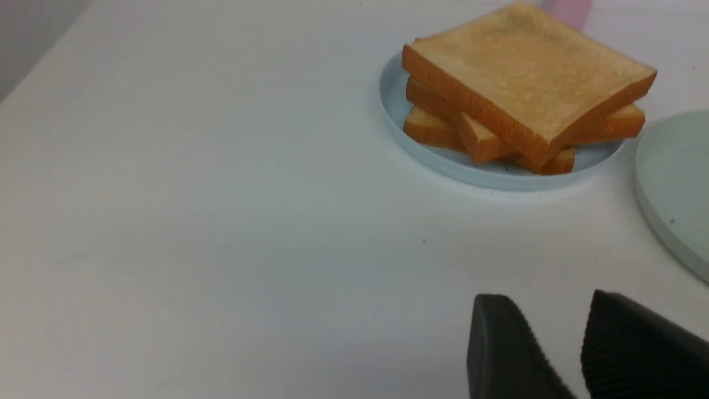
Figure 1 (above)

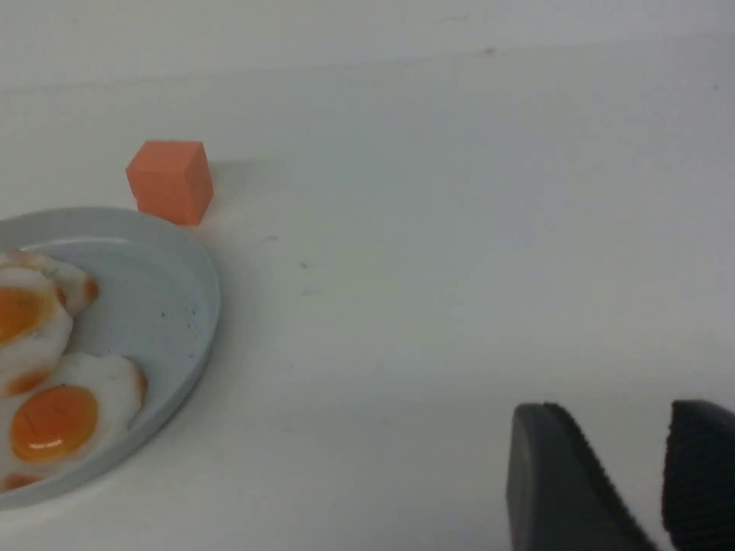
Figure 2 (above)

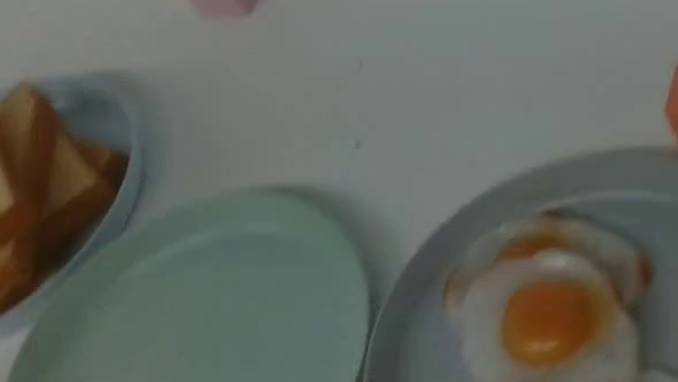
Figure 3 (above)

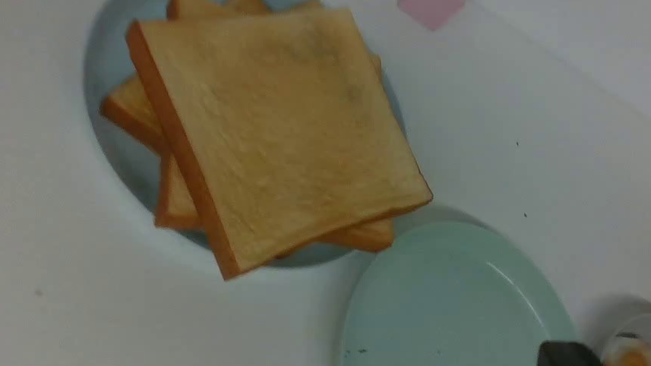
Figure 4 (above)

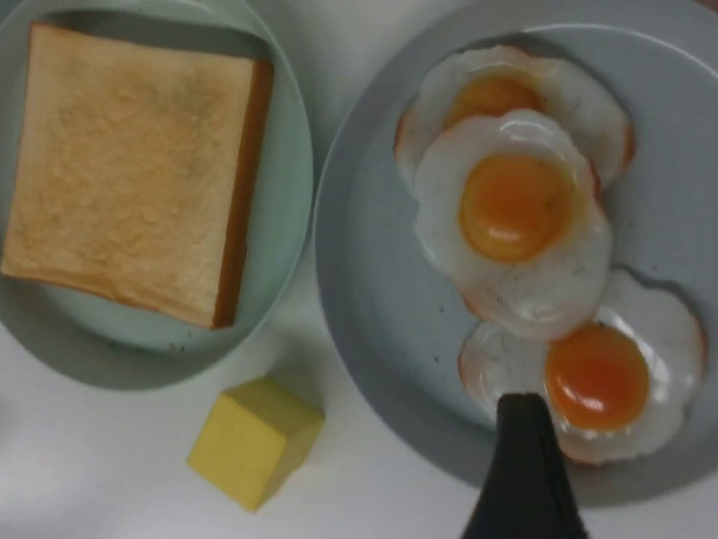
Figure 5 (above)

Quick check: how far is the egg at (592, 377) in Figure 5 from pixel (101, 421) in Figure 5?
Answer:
23.3 cm
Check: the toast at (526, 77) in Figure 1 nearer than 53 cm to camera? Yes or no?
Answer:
Yes
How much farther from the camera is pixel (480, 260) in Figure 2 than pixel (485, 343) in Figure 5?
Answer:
10.2 cm
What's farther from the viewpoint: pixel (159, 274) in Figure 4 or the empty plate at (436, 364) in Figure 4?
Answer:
The empty plate at (436, 364) in Figure 4
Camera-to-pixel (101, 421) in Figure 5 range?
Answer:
33.8 cm
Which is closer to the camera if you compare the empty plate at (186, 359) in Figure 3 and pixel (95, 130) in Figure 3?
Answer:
The empty plate at (186, 359) in Figure 3
